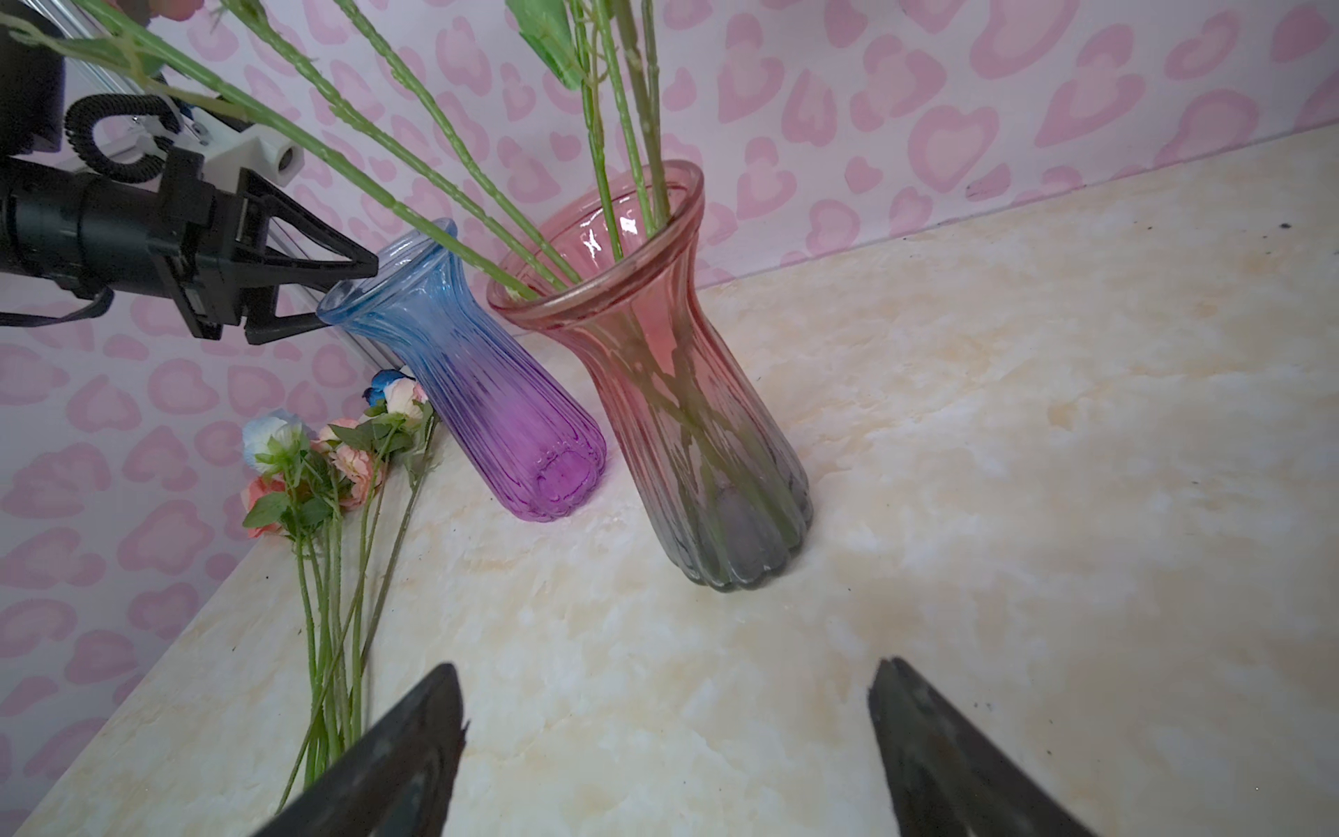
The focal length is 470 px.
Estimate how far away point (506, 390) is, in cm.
35.2
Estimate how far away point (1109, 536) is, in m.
0.237
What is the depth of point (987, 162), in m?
0.447
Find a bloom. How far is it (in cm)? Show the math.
Location: (272, 434)
Opposite edges: (251, 419), (289, 456)
Size in pixels = sqrt((289 - 251)**2 + (456 - 419)**2) = 53 px
Actual size ~ 7.0 cm
Depth = focal length * actual size / size in pixels = 470 * 7.0 / 53 = 62.1 cm
